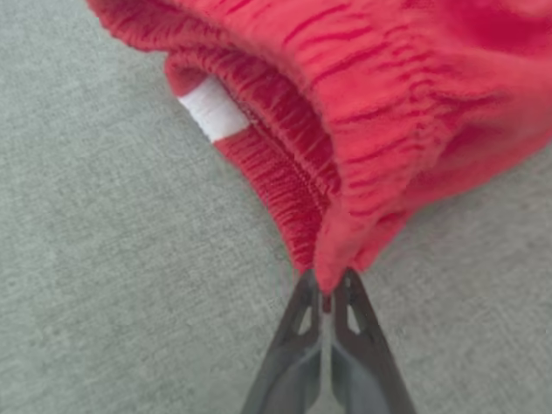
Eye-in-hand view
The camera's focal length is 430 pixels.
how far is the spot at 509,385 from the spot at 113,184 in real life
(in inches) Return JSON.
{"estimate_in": 4.9}
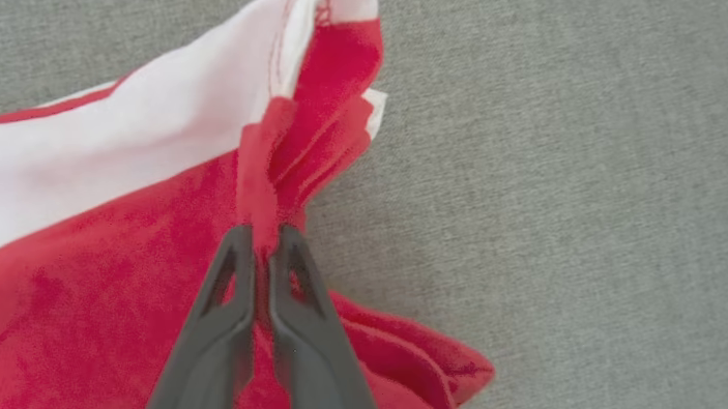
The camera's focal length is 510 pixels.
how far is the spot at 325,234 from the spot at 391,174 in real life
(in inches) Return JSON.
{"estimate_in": 1.1}
